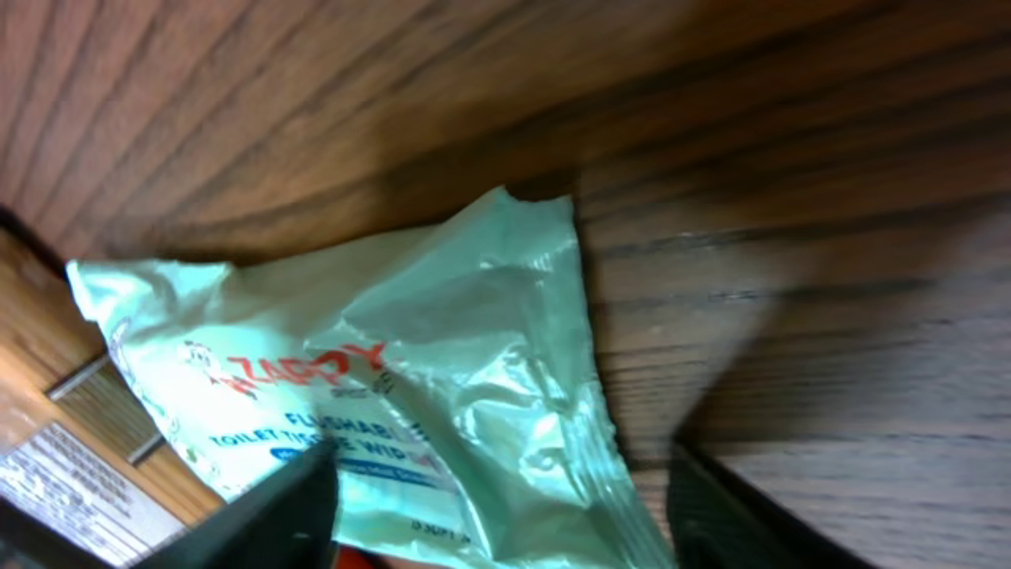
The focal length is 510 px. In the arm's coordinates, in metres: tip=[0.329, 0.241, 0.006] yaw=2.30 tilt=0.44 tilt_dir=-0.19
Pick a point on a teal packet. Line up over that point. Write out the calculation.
Teal packet: pixel (398, 342)
Going straight down, the gripper lands at: (499, 470)
Offset right in the image ≈ -0.015 m
Offset up in the image ≈ 0.031 m
Image right, in the arm's axes = (cos(yaw), sin(yaw)) = (cos(2.30), sin(2.30)) = (-0.666, 0.746)
Image up, in the arm's axes = (-sin(yaw), cos(yaw)) = (-0.746, -0.666)
Move = offset right · image right + offset up · image up = -0.015 · (-0.666, 0.746) + 0.031 · (-0.746, -0.666) = (-0.013, -0.032) m
New position = tip + move = (0.329, 0.241) + (-0.013, -0.032) = (0.316, 0.209) m
Length of the move = √((-0.013)² + (-0.032)²) = 0.035 m
Lined up before the move (within 0.02 m)? 0.035 ≥ 0.02, so no
